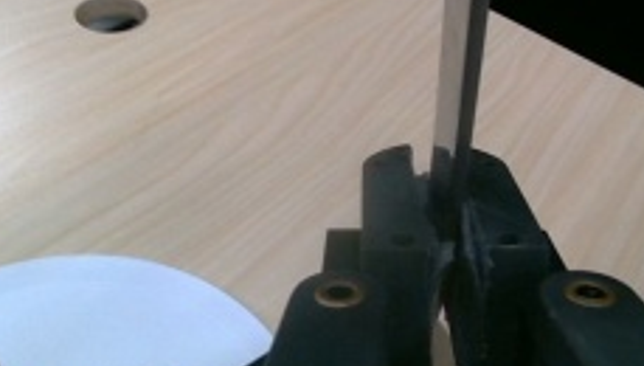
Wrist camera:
Question: If you measured from the camera, would the spot at pixel (x=94, y=356) or the spot at pixel (x=217, y=74) be closer?
Answer: The spot at pixel (x=94, y=356).

Question: From the camera, how far is the spot at pixel (x=198, y=322)? A rough figure will do.
Answer: Approx. 28 cm.

Question: the depth at the spot at pixel (x=555, y=201)? A rough figure will do.
Answer: Approx. 38 cm.

